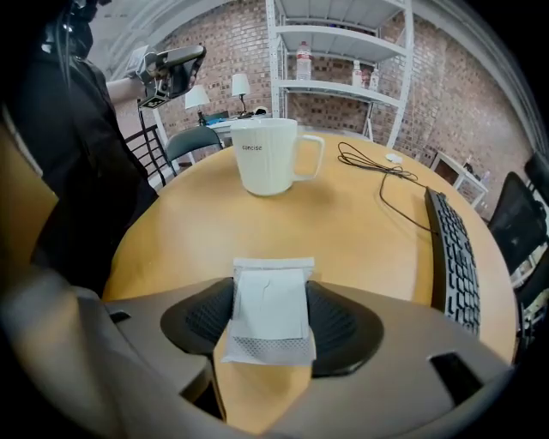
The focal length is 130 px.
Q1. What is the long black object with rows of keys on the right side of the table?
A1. A computer keyboard

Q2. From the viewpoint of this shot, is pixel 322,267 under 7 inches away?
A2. Yes

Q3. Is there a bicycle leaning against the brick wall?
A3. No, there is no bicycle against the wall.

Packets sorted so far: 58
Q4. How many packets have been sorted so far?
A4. 58 packets

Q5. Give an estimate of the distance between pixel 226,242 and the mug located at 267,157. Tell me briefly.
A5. Close to 4.2 inches.

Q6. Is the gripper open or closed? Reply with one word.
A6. Closed

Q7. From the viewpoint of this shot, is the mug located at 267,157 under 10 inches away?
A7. Yes

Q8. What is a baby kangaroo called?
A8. A joey

